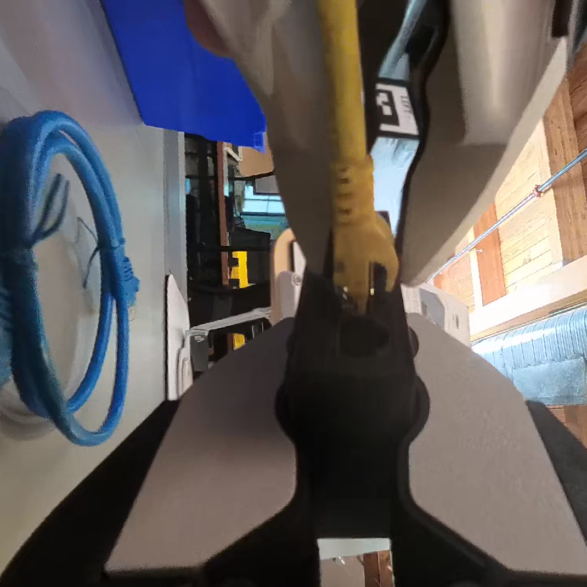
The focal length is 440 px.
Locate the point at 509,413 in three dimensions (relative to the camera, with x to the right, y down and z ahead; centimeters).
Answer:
(4.4, 2.5, 8.2)

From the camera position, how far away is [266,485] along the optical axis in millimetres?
72

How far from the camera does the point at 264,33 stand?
90mm

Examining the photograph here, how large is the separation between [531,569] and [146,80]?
0.401 meters

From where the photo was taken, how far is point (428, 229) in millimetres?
93

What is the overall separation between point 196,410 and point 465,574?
0.192 ft

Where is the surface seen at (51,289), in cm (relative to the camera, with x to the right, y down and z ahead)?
(-10.0, 0.1, 20.5)

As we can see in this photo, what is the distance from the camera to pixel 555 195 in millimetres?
3377

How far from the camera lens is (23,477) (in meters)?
0.164

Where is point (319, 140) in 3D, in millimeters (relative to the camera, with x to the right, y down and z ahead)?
(6, -31, 99)

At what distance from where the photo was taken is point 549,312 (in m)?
3.139

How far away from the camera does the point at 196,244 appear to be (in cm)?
264.4

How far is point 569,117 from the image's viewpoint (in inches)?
141.39

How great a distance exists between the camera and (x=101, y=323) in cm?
24.0
